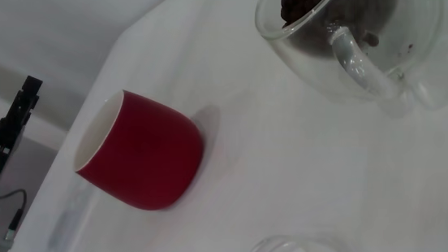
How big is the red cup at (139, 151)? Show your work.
Real span ≈ 10.9 cm
Edge pixels: (89, 124), (192, 179)
Span in pixels = sqrt((192 - 89)^2 + (179 - 124)^2) = 117 px
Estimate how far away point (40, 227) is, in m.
0.75
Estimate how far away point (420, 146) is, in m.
0.25
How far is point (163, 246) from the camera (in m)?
0.41
